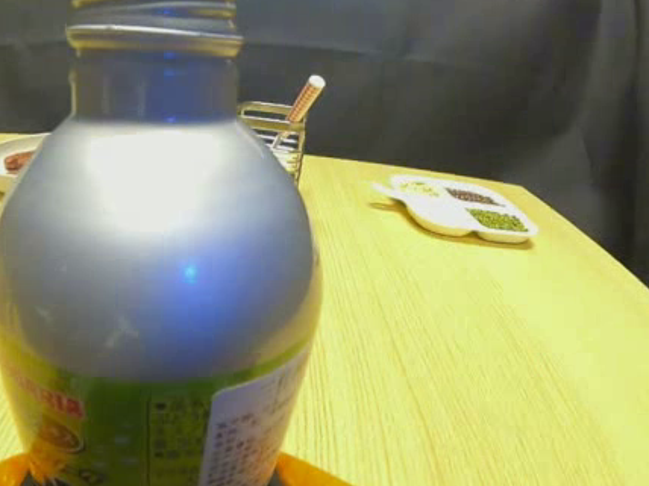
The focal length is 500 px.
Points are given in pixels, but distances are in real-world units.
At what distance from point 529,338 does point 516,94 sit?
615mm

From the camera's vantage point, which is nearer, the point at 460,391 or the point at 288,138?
the point at 460,391

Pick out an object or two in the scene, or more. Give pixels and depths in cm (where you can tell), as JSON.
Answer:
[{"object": "bottle", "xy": [152, 305], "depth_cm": 6.5}, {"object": "wire holder", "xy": [273, 127]}, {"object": "small plate", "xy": [8, 161]}, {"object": "bench", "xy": [504, 380], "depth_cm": 26.0}, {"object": "white sectioned dish", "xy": [458, 208], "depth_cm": 52.2}]

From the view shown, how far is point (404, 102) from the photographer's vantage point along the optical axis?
771mm

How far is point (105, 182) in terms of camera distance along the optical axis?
0.217 ft

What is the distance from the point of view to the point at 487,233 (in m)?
0.476

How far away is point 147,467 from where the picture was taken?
7.6 centimetres

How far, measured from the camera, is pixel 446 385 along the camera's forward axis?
250 millimetres

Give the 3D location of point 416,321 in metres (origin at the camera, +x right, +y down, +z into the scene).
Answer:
(0.060, 0.055, 0.308)

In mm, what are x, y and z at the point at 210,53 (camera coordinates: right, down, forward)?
(-16, -35, 73)

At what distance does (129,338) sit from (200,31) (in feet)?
0.181

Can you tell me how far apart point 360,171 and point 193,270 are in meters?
0.588

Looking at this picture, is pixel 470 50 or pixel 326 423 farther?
pixel 470 50

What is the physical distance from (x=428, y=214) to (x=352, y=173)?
16.2cm

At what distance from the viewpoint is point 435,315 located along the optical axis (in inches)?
12.67

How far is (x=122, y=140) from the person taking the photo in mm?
69

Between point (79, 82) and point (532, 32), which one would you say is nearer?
point (79, 82)

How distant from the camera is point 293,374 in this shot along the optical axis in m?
0.089
